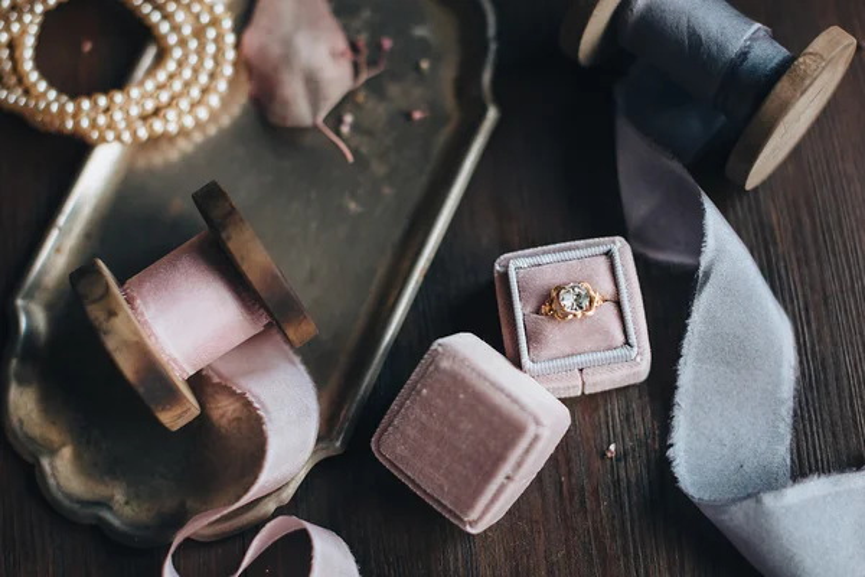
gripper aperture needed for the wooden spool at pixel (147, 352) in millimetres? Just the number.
55

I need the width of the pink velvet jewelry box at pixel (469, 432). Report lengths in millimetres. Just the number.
50

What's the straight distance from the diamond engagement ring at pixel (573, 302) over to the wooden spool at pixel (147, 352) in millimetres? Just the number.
130

